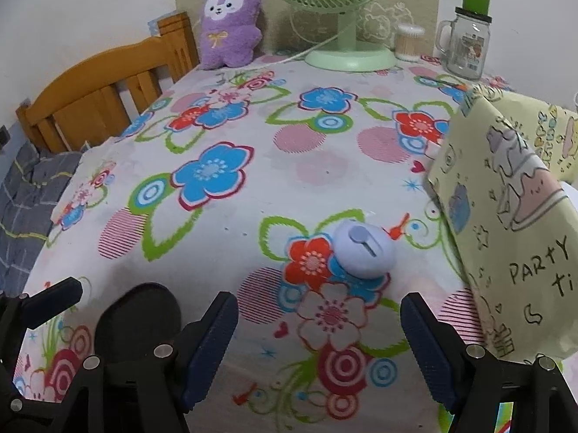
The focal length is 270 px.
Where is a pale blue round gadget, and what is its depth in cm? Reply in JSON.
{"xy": [365, 251], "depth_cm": 16.6}
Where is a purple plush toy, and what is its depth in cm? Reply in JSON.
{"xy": [229, 24], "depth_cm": 38.4}
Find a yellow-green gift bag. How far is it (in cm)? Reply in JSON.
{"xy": [539, 207], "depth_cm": 8.3}
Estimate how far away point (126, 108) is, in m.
0.612
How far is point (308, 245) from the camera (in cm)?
18.3
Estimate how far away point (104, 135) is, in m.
0.651
